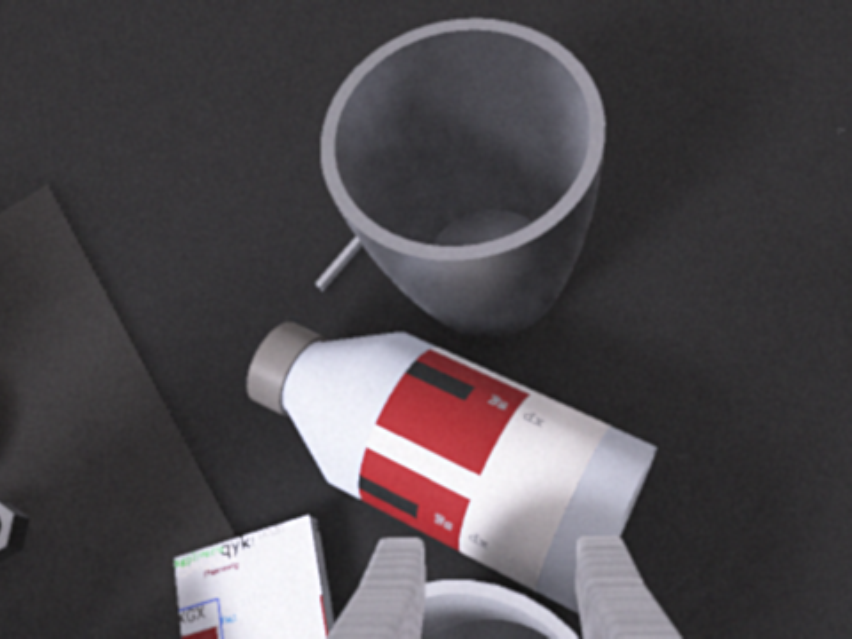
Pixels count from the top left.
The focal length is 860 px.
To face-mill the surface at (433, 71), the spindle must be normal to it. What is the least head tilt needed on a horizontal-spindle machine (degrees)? ~4°
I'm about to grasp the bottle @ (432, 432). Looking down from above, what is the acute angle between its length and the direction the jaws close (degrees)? ~28°
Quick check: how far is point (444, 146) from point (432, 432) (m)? ~0.111 m
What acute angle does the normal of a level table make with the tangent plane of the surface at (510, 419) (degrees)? ~66°
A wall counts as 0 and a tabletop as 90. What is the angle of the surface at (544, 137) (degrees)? ~8°
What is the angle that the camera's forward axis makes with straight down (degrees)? ~25°
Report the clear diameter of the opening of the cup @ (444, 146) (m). ~0.075 m
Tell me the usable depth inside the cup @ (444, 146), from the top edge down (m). ~0.089 m
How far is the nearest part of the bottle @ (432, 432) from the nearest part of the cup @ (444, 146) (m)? ~0.011 m
